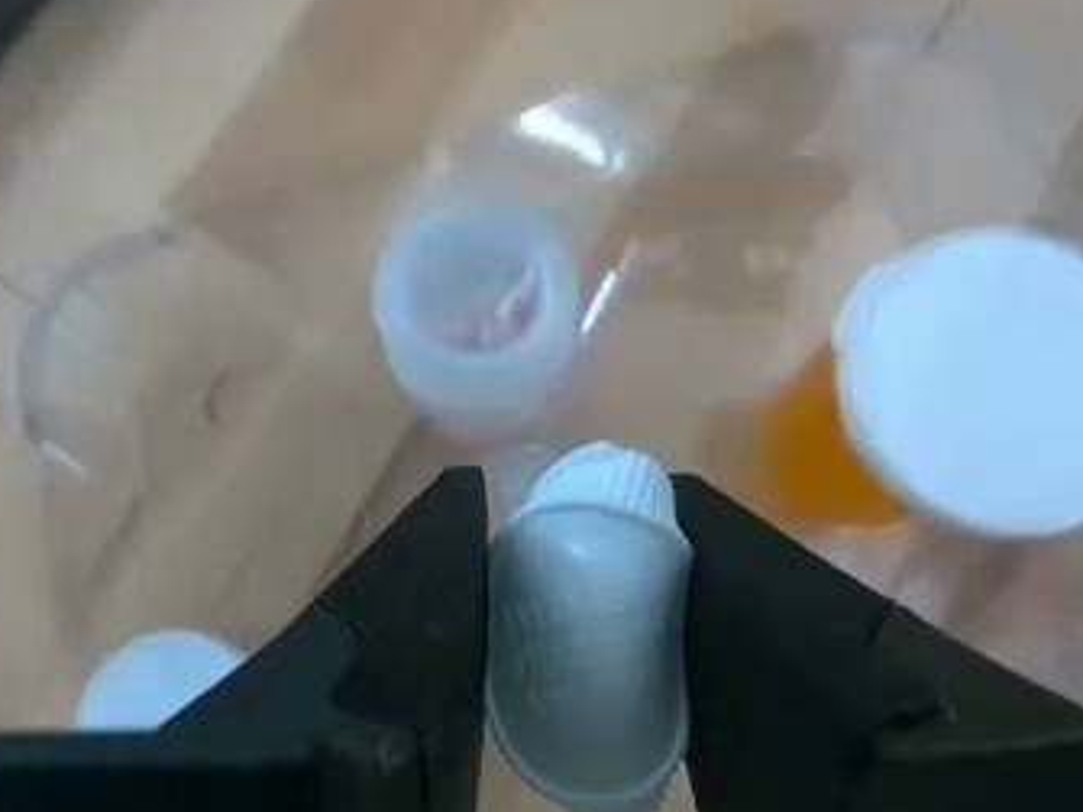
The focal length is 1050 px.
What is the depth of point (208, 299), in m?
0.23
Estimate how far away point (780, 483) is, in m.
0.21
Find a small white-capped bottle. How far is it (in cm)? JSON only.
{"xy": [589, 622], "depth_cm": 9.1}
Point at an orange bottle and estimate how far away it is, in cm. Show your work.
Location: (981, 399)
Opposite edges: (958, 528), (986, 228)
Size in the image = sqrt((986 - 958)^2 + (528 - 228)^2) = 301 px
True size: about 4.4 cm
Distance = focal length * true size / size in the image = 1050 * 4.4 / 301 = 15.3 cm
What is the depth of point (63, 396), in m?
0.23
